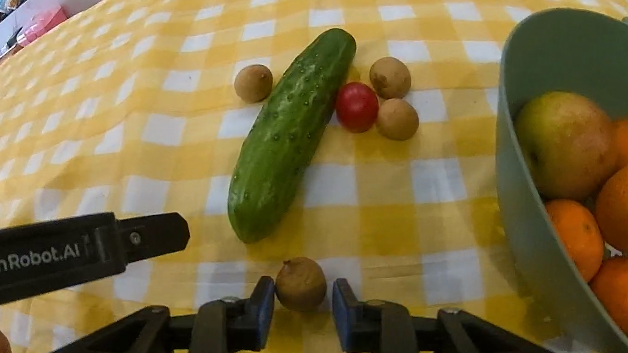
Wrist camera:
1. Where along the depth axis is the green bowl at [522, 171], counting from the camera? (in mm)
Maybe 95 millimeters.
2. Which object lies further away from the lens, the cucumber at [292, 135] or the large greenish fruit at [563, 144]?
The cucumber sits farther back.
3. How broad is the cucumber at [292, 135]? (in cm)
Looks like 3.8 centimeters.
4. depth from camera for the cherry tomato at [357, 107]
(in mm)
Looks like 192 millimeters.
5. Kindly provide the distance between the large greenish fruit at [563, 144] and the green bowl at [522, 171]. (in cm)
Looks like 6.1 centimeters.
